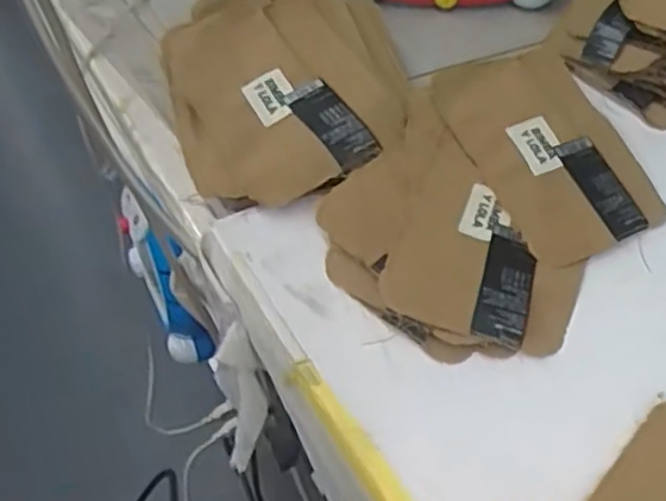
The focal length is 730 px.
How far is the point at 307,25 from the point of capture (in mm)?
610

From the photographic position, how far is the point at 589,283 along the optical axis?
19.11 inches

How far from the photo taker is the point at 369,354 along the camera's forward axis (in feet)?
1.56

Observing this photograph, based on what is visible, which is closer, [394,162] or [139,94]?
[394,162]

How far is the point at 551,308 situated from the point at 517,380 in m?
0.06

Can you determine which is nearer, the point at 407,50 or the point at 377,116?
the point at 377,116

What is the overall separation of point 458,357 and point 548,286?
3.26 inches

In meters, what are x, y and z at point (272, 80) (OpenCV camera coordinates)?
(-0.043, -0.133, 0.592)

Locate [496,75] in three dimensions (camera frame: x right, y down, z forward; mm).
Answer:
(135, -144, 585)

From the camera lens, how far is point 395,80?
0.59 m

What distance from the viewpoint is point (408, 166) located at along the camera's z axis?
53.8 centimetres

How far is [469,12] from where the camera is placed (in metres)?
0.73

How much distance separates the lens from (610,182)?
52.7 cm

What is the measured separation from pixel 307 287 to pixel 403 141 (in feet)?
0.48

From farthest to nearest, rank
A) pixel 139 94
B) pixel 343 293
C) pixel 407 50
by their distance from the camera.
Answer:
pixel 407 50 > pixel 139 94 > pixel 343 293

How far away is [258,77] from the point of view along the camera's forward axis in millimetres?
597

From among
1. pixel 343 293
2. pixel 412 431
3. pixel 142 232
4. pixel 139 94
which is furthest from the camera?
pixel 142 232

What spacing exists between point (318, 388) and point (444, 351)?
0.267ft

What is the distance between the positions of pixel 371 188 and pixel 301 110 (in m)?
0.10

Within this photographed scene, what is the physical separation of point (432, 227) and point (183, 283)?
302 mm

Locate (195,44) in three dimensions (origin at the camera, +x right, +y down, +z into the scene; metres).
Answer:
(-0.108, -0.171, 0.644)

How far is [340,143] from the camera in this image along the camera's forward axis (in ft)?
1.80

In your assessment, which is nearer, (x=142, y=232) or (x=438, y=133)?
(x=438, y=133)
